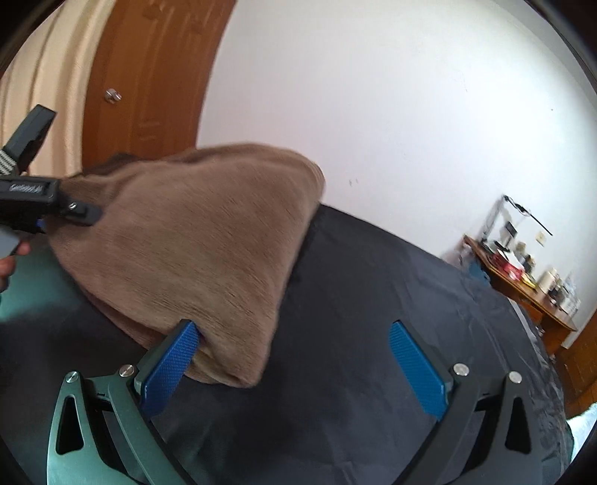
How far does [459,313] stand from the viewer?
335 millimetres

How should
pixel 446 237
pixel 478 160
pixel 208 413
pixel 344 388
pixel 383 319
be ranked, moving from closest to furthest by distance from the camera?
pixel 208 413, pixel 344 388, pixel 383 319, pixel 478 160, pixel 446 237

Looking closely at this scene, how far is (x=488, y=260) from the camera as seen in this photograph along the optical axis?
109.6 centimetres

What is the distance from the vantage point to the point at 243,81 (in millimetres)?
1168

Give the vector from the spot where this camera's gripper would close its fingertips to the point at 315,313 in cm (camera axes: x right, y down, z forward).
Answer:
(2.1, 2.9, 13.2)

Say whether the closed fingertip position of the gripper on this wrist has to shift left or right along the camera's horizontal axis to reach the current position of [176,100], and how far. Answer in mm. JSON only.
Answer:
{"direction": "left", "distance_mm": 854}

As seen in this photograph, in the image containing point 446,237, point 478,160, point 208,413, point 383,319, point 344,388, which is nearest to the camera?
point 208,413

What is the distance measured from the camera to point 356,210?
145.4 cm

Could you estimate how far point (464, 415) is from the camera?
1.71 inches

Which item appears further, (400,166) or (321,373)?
(400,166)

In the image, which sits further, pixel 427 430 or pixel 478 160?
pixel 478 160

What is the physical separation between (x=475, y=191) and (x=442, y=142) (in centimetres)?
41.3

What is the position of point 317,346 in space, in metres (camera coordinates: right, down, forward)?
(0.022, 0.090, 0.223)

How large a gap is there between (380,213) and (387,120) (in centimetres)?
60.3

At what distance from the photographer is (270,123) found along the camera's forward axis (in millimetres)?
1289

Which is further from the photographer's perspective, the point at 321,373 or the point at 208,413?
the point at 321,373

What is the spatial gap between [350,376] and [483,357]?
25.2 centimetres

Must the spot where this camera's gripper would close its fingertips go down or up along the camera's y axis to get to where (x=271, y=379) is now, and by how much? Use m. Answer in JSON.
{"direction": "down", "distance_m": 0.069}

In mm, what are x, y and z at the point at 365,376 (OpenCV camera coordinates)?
(69, 119, 203)

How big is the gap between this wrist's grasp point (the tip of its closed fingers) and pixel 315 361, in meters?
0.10

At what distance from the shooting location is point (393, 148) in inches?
47.98

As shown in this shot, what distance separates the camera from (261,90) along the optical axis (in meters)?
1.19

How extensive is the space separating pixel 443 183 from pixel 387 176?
0.39m

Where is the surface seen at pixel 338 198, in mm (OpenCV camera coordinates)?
(272, -371, 1443)

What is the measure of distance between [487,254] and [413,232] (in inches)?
22.08

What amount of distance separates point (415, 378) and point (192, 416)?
0.504ft

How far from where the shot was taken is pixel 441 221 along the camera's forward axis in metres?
1.36
